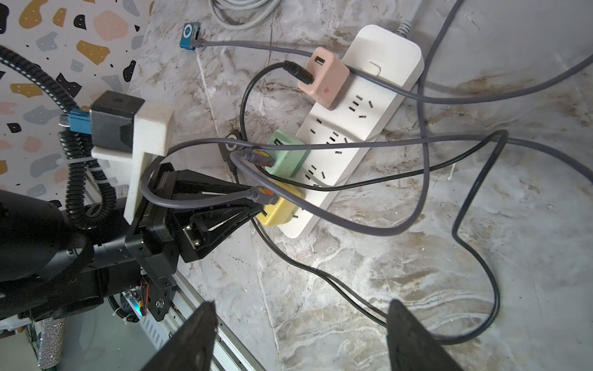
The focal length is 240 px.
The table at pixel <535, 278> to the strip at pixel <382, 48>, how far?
9.1in.
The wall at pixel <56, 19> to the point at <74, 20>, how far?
1.1in.
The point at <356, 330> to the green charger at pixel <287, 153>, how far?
7.6in.
